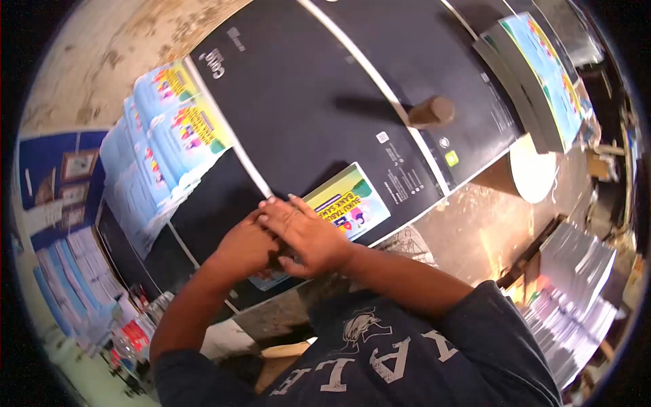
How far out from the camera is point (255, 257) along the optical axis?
11.70 inches

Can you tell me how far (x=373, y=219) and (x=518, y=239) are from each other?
1620mm

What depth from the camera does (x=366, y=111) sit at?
1.111ft

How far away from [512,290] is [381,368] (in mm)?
1665

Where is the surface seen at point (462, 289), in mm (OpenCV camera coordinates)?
(189, 121, 238)

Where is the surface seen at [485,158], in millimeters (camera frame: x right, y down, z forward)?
(310, -93, 328)

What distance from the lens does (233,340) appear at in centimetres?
147.5

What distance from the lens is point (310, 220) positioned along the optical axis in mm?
327

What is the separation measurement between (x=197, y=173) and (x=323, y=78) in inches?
12.03

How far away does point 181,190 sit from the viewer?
349mm

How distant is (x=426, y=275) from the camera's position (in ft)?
0.933

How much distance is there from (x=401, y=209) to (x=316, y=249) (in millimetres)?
172

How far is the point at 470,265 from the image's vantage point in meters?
1.217

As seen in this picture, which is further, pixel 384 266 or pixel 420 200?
pixel 420 200

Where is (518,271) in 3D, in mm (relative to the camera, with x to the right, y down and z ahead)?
(1608, 563, 1173)

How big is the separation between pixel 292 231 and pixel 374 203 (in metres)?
0.140

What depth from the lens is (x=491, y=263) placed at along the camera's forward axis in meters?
1.208

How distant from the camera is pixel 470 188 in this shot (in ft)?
3.545

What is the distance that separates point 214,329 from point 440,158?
6.705 ft
